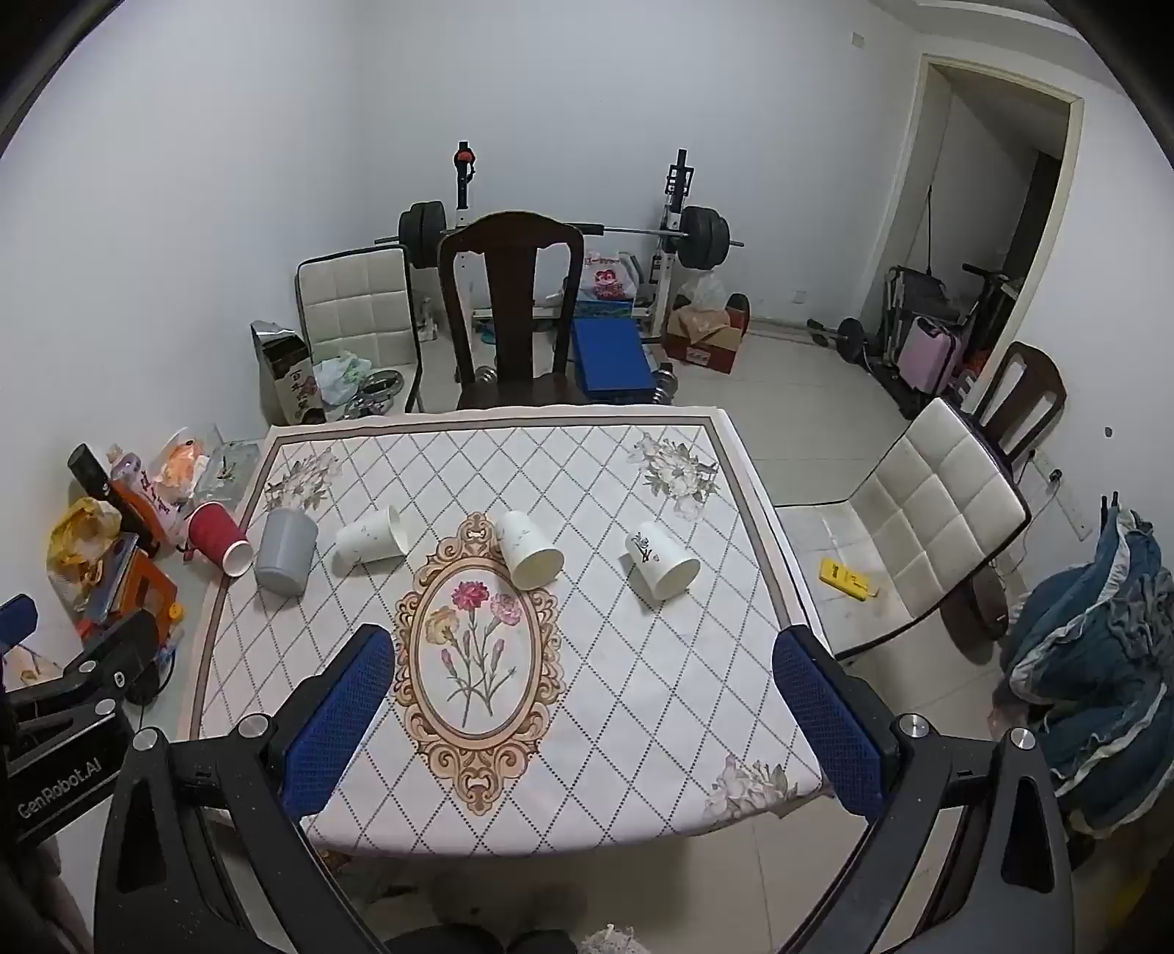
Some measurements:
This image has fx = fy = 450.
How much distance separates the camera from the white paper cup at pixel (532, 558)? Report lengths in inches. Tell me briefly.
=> 21.1 in from the camera.
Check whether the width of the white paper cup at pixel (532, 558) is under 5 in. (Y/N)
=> Y
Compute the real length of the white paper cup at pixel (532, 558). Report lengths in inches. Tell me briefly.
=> Estimated 4.1 in.
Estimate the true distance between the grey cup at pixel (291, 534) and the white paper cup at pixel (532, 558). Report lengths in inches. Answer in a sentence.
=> I get 13.2 in.
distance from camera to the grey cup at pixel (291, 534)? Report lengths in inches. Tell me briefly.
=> Roughly 20.4 in from the viewpoint.
